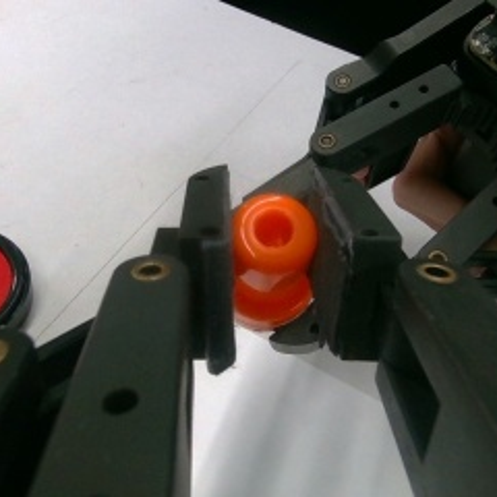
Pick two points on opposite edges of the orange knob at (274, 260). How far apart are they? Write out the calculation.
Real size ~ 3.1 cm
Opposite edges: (274, 195), (274, 326)
Apparent size = 326 - 195 = 131 px
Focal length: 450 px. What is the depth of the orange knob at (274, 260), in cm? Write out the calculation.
Depth = focal length * real size / apparent size = 450 * 3.1 / 131 = 10.6 cm
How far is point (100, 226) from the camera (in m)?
0.233
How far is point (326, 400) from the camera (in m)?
0.194
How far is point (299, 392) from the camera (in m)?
0.194
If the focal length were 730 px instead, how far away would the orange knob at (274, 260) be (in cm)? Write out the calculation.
Depth = focal length * real size / apparent size = 730 * 3.1 / 131 = 17.3 cm
